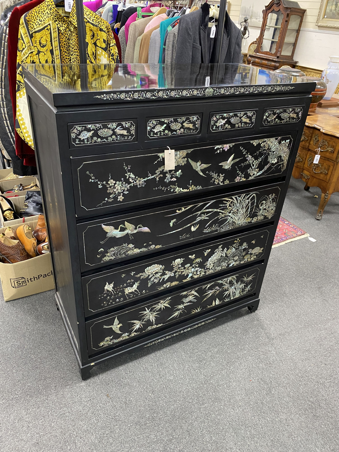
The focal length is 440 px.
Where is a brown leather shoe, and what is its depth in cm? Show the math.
Location: (26, 239)
Endpoints: (20, 224), (35, 257)
Span in the image = √((35 - 20)² + (257 - 224)²) = 36 px
Real span ≈ 18.4 cm
Depth = focal length · real span / span in the image = 440 · 18.4 / 36 = 224.9 cm
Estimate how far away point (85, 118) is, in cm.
135.8
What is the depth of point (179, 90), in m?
1.47
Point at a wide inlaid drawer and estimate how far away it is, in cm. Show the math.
Location: (176, 183)
Endpoints: (75, 190), (288, 154)
Span in the image = √((288 - 75)² + (190 - 154)²) = 216 px
Real span ≈ 79.5 cm
Depth = focal length · real span / span in the image = 440 · 79.5 / 216 = 161.9 cm
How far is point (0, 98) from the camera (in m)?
2.11
